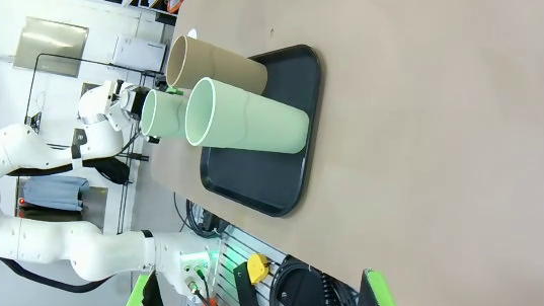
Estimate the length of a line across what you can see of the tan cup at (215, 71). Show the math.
True span ≈ 17.1 cm
Endpoints: (168, 58), (264, 85)
Apparent span = √((264 − 168)² + (85 − 58)²) = 100 px
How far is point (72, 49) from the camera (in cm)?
359.6
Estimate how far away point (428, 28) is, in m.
0.358
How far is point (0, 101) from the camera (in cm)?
329.9
